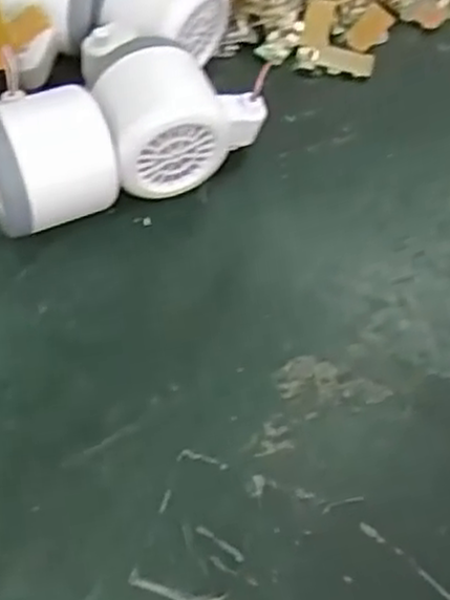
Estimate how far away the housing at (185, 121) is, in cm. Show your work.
Opposite edges: (100, 109), (267, 109)
Physical size ≈ 7.9 cm
Apparent size = 267 − 100 = 167 px
Focal length ≈ 780 px
Depth = focal length × physical size ÷ apparent size = 780 × 7.9 ÷ 167 = 36.9 cm
